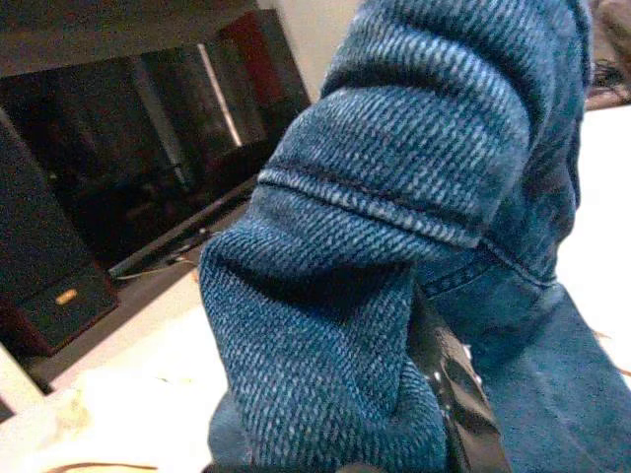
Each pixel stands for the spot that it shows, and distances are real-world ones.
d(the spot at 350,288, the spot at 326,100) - 3.2 cm
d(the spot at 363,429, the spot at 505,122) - 4.9 cm
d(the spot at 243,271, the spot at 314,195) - 1.6 cm
